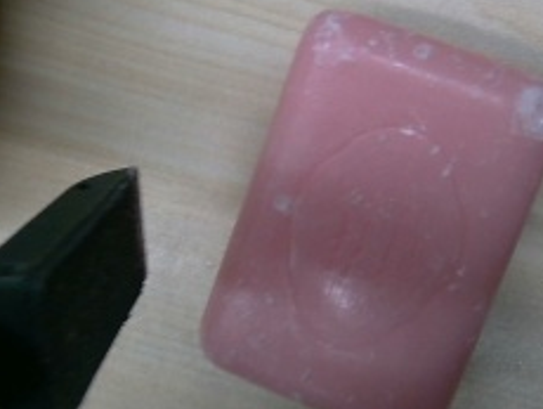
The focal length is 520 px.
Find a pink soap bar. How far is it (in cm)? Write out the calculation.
Position in the image: (416, 128)
Opposite edges: (305, 401), (447, 45)
Span in pixels = sqrt((447 - 305)^2 + (401 - 45)^2) = 383 px
True span: about 7.5 cm
Depth = focal length * true span / span in pixels = 520 * 7.5 / 383 = 10.2 cm
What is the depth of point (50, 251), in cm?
6.6
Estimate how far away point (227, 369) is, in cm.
10.6
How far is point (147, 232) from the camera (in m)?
0.134
